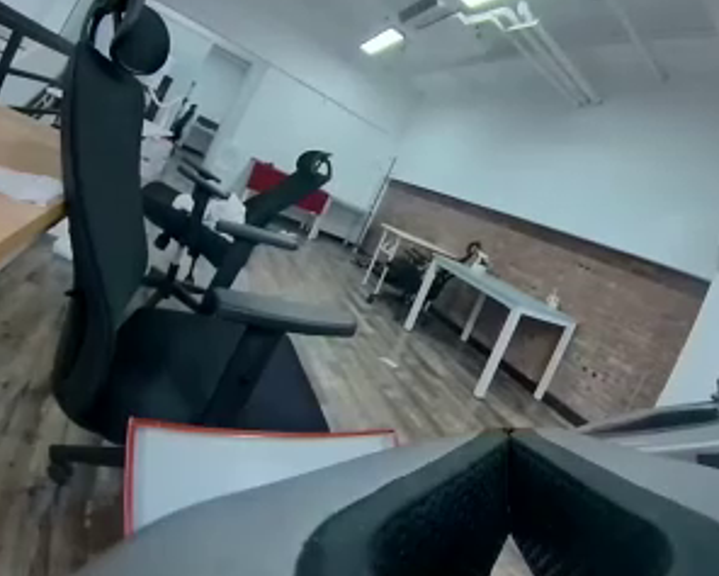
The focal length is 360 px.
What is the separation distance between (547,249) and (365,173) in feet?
12.021

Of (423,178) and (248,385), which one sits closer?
(248,385)

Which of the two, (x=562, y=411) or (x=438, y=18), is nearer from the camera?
(x=562, y=411)

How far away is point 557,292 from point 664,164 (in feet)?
4.654

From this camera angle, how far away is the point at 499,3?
2442 mm

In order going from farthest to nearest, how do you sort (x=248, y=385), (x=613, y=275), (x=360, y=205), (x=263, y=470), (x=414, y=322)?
(x=360, y=205)
(x=414, y=322)
(x=613, y=275)
(x=248, y=385)
(x=263, y=470)

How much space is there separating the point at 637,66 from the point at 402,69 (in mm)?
3898

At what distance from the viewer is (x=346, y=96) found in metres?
5.529

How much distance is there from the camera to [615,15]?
1963 mm

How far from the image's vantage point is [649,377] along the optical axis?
1.975 meters

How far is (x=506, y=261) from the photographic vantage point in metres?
3.401

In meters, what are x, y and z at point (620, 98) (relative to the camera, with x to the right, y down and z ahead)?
(2.271, -1.761, 2.502)

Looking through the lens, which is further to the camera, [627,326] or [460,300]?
[460,300]

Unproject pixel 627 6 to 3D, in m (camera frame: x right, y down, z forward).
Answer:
(1.901, -2.234, 1.840)

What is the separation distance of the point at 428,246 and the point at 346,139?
2785 millimetres

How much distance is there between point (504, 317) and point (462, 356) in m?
0.570

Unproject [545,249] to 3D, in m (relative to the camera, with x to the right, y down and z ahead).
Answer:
(1.652, -0.339, 3.026)

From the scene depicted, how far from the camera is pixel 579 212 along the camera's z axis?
271.2cm

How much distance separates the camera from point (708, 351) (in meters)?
1.547

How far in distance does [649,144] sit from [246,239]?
9.821ft

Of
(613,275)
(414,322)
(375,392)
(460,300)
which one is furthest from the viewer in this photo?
(460,300)

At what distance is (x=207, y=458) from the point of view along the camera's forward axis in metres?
0.437

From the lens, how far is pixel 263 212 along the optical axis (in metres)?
1.922
